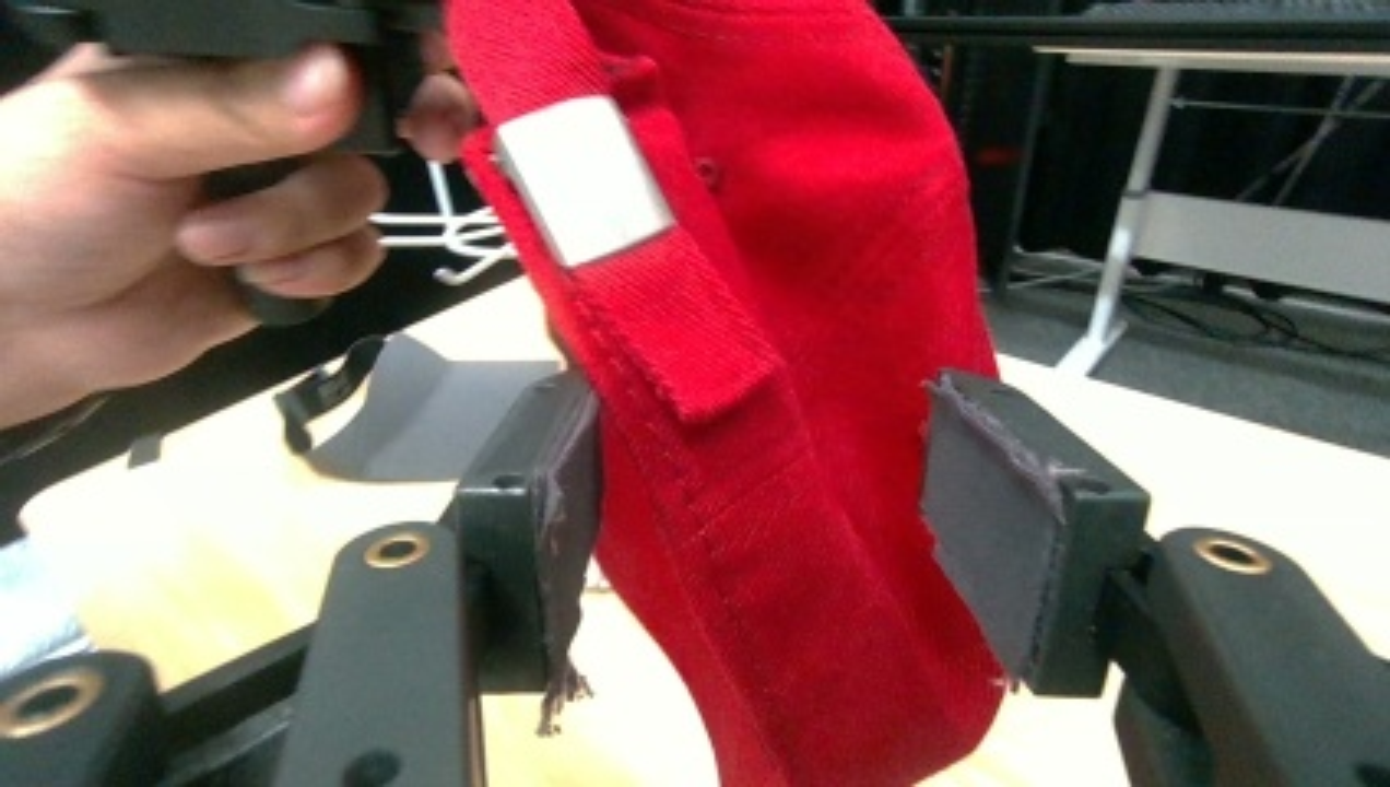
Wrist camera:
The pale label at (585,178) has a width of 21 mm.
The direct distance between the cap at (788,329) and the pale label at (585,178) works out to 52 mm.
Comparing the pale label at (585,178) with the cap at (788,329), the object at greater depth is the cap.
